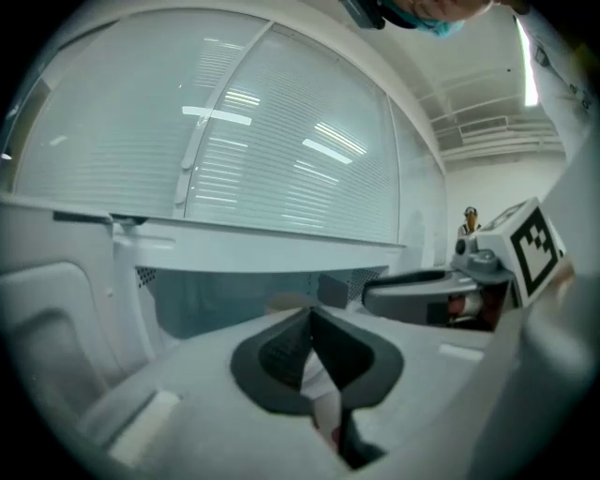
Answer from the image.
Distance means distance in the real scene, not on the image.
### So how far is the spot at (366, 138) from the spot at (270, 171)? Reply in plain English.
Just about 69.0 cm.

### Please tell me the depth of the spot at (304, 138) as seen from the camera. Reply in plain English.
Estimated at 51.8 cm.

### Depth reading at the spot at (270, 171)? Reply in plain English.
Approximately 45.9 cm.

### Estimate depth: the spot at (309, 206). Reply in plain English.
It's 54.6 cm away.

### Say which is more distant from the camera: the spot at (226, 150) or the spot at (366, 138). Reply in plain English.
The spot at (366, 138) is further away.

